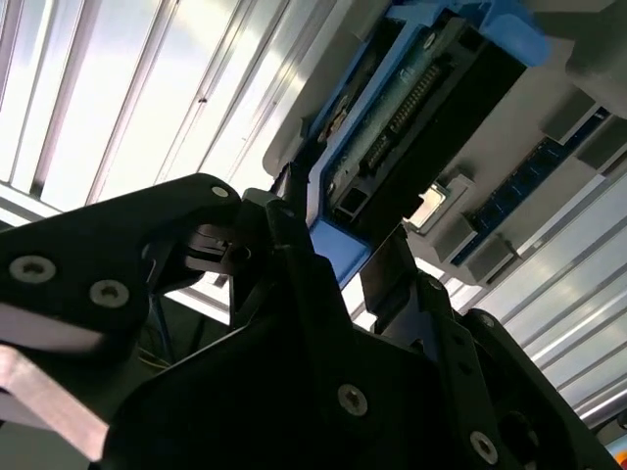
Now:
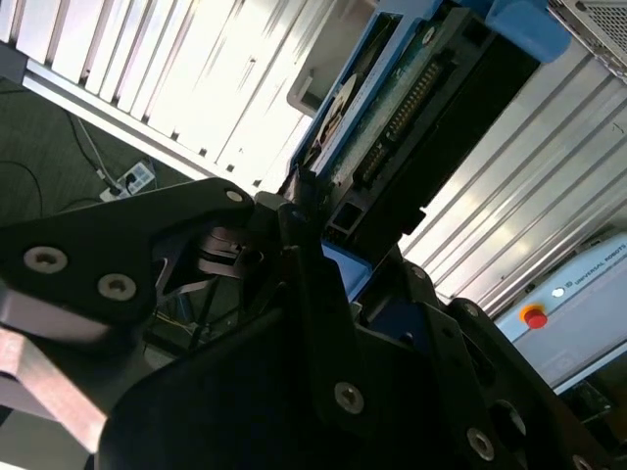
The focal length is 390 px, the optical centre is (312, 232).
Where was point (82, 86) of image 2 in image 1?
out of view
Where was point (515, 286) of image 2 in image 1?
[599, 410]
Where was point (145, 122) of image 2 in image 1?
[38, 196]
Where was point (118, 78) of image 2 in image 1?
out of view
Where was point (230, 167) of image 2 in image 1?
hidden
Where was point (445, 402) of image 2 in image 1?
on the gripper
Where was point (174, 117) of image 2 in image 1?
[83, 190]
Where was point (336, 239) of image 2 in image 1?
moved
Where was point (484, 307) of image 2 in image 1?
hidden
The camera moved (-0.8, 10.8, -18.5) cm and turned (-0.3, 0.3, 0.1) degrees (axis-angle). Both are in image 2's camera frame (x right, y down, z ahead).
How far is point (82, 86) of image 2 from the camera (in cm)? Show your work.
Match in image 1: out of view, so can't triangulate
Depth by eye ≈ 46.4 cm
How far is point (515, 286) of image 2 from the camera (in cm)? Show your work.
Match in image 1: (599, 410)
Lens distortion: small
Corrected for the turn = (599, 410) rotated by (0.3, -0.3, -0.1) degrees = (595, 406)
Shift in y = 406 - 286 = 120 px
Pixels from centre = 406 - 232 = 174 px
Depth = (focal length · move down - pixels from centre · move ahead) / shift = (390 · 10.8 - 174 · (-18.5)) / 120 = (4212 - (-3219)) / 120 = 7431 / 120 = 61.9 cm
